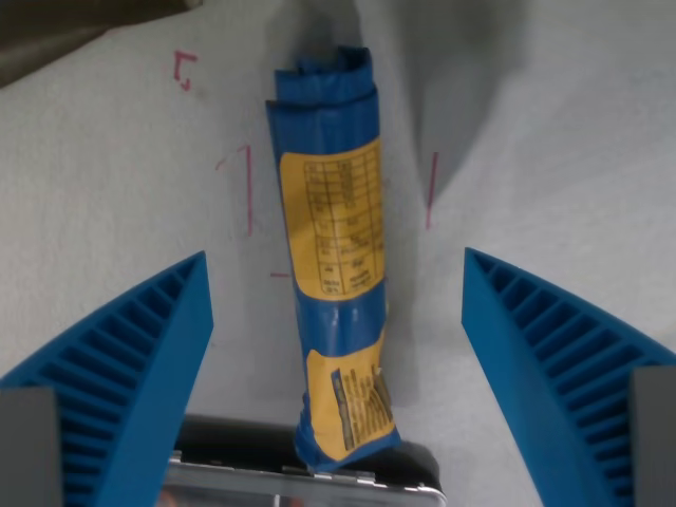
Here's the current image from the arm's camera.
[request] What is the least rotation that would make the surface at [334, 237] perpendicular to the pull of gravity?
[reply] 8 degrees.
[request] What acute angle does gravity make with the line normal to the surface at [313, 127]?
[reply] 29 degrees.
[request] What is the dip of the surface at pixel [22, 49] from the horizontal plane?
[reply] 24 degrees.
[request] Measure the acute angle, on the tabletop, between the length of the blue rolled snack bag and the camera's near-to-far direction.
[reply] 5 degrees.
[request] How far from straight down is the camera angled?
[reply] 24 degrees.
